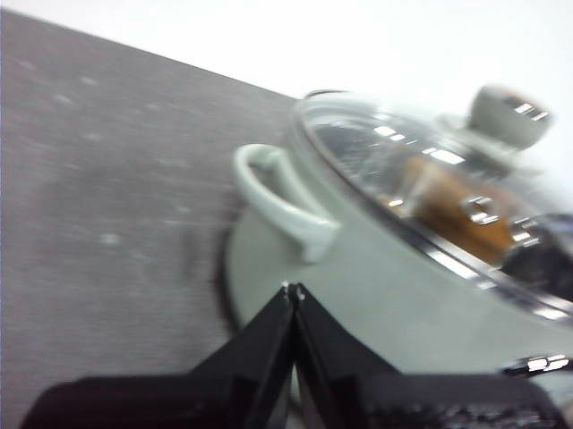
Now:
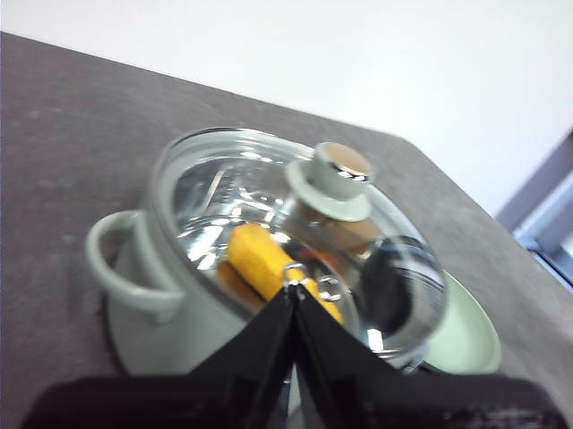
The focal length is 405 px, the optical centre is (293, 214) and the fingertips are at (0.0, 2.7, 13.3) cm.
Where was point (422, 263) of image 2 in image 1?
out of view
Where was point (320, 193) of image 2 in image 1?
[487, 138]
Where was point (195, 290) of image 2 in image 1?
[357, 216]
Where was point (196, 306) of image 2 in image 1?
[355, 238]
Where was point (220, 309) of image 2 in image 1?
[389, 239]
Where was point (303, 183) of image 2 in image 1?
[466, 130]
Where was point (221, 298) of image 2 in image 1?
[390, 225]
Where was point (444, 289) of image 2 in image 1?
out of view
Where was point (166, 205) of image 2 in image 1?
[314, 135]
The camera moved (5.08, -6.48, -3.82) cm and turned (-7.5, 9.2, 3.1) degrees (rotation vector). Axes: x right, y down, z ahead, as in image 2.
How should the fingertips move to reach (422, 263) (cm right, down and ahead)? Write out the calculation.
In image 1: out of view, so can't triangulate
Depth by eye ≈ 33.5 cm
Right of the camera = (x − centre x) × depth ÷ focal length = (422 − 293) × 33.5 ÷ 405 = 10.7 cm
Down from the camera = (y − centre y) × depth ÷ focal length = (263 − 214) × 33.5 ÷ 405 = 4.1 cm
From the fingertips = (right, down, depth) − fingertips = (10.7, 4.1, 33.5) − (0.0, 2.7, 13.3) = (10.7, 1.4, 20.2) cm
Between the fingers? no
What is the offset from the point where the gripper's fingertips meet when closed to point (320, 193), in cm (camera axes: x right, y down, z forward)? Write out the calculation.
In image 1: (487, 138)
Lens distortion: small
Without the rotation = (487, 138) rotated by (7.5, -9.2, -3.1) degrees = (412, 79)
Shift in y = 79 − 193 = -114 px
Pixels from centre = 79 − 214 = -135 px
Depth = (focal length × move down − pixels from centre × move ahead) ÷ shift = (405 × (-6.48) − (-135) × (-3.82)) ÷ (-114) = (-2624.4 − 515.7) ÷ (-114) = -3140.1 ÷ (-114) = 27.5 cm
Right of the camera = (x − centre x) × depth ÷ focal length = (320 − 293) × 27.5 ÷ 405 = 1.8 cm
Down from the camera = (y − centre y) × depth ÷ focal length = (193 − 214) × 27.5 ÷ 405 = -1.4 cm
From the fingertips = (right, down, depth) − fingertips = (1.8, -1.4, 27.5) − (0.0, 2.7, 13.3) = (1.8, -4.1, 14.2) cm
Between the fingers? no
